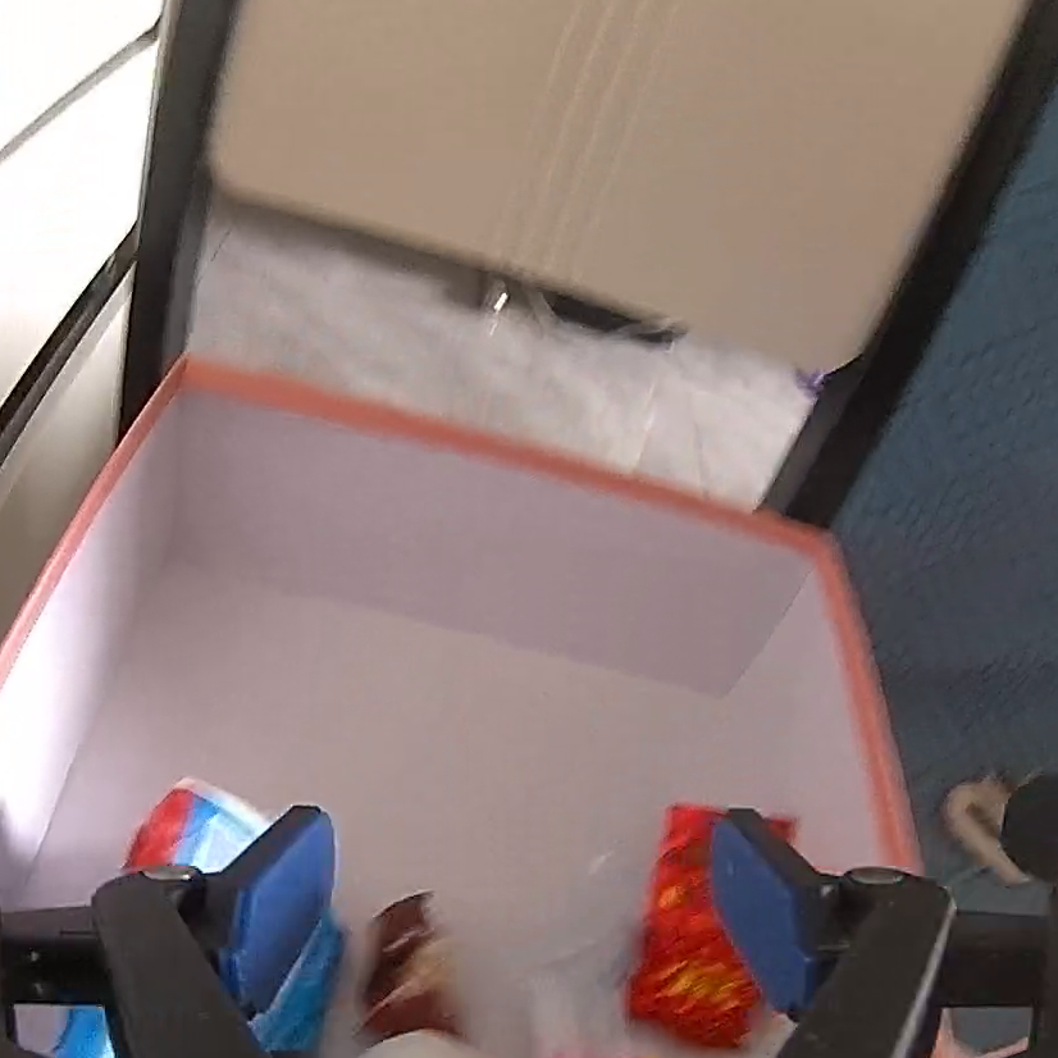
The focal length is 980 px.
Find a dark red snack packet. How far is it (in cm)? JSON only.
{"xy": [409, 988], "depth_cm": 32.3}
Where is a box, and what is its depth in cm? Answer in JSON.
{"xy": [459, 641], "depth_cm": 49.5}
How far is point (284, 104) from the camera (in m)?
0.363
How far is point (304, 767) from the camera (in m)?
0.415
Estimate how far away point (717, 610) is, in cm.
47.5
